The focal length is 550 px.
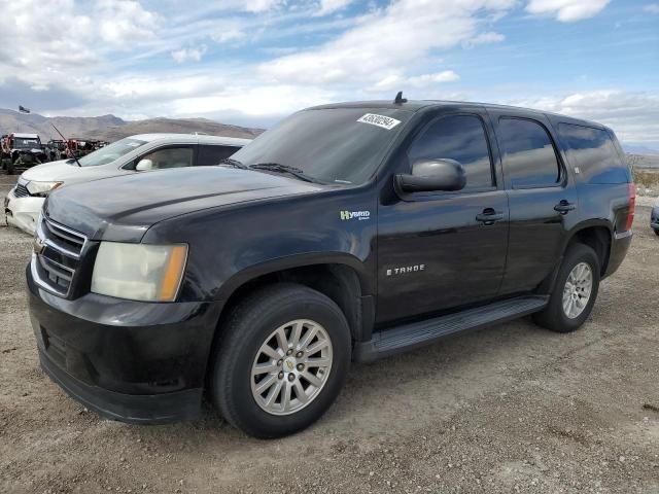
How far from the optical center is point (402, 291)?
3398 millimetres

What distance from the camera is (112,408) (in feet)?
8.42

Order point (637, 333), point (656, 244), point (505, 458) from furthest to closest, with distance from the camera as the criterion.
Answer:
point (656, 244)
point (637, 333)
point (505, 458)

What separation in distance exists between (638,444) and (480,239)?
60.3 inches

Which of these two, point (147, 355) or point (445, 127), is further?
point (445, 127)

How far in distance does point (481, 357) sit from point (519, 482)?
1679 millimetres

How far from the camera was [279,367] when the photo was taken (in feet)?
9.50

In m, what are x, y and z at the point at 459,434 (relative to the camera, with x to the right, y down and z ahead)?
(0.75, 1.08, 3.15)

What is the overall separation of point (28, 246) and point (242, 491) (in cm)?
595

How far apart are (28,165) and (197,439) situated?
21.6 m

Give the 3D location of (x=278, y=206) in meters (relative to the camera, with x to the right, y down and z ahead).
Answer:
(-0.26, -0.21, 2.83)

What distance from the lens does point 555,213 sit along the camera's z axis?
4410 millimetres

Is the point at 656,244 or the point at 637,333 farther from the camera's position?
the point at 656,244

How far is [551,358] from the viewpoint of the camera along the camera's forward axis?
4.40 m

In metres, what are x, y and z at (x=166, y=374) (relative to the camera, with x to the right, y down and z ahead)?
(-0.75, 0.59, 2.54)

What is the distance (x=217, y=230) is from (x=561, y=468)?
215cm

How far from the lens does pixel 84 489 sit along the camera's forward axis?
254 cm

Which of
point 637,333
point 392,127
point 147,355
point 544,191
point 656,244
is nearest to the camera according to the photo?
point 147,355

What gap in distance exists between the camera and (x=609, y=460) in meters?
2.96

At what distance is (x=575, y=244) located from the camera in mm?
4836

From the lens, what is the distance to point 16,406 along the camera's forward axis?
126 inches

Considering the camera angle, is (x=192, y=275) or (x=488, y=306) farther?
(x=488, y=306)

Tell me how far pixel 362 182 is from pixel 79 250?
1.57m
